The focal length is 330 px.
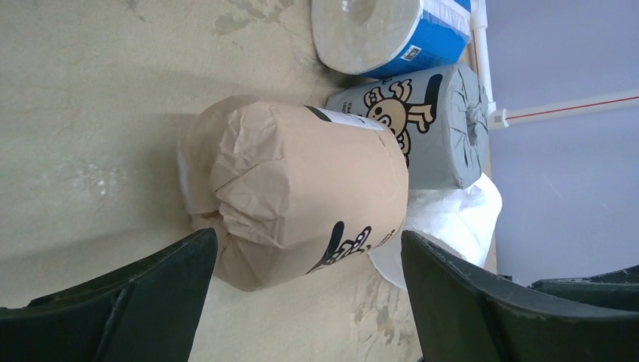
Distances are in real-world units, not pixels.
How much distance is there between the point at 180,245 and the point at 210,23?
0.176m

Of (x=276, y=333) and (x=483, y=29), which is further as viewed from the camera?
(x=483, y=29)

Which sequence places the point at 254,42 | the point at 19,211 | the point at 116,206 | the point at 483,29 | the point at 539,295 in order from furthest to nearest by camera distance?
the point at 483,29
the point at 254,42
the point at 116,206
the point at 19,211
the point at 539,295

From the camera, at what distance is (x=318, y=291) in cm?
29.5

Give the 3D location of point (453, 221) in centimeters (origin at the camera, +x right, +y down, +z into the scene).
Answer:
(11.1, 3.3, 27.8)

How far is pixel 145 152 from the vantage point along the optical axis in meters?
0.194

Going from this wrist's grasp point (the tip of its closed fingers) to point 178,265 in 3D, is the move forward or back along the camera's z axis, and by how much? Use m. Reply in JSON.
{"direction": "back", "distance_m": 0.038}

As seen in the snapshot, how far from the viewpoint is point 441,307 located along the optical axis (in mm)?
98

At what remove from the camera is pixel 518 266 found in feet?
2.237

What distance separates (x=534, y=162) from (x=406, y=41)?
55.1 cm

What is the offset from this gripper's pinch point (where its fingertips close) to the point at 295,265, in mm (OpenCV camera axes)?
(-7, 18, 16)

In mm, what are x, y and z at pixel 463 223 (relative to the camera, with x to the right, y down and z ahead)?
(121, 36, 280)

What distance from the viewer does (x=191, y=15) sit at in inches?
8.55

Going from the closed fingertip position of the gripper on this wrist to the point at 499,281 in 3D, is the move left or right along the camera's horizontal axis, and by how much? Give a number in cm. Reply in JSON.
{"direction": "right", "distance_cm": 5.5}

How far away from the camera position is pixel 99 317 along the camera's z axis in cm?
7.1

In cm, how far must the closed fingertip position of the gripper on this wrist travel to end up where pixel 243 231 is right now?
3.0

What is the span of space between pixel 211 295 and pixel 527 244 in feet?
2.201

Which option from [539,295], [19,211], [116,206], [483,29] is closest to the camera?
[539,295]

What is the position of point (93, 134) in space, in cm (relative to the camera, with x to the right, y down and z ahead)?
(-12.6, -2.6, 17.6)

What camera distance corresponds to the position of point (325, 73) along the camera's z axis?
30.9cm

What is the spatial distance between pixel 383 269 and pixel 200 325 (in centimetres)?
19.8

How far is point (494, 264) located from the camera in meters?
0.648

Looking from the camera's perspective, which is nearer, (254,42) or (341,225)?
(341,225)

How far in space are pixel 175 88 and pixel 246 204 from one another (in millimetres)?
111

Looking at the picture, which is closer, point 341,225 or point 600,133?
point 341,225

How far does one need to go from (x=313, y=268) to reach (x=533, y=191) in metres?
0.638

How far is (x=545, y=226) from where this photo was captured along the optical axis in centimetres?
64.2
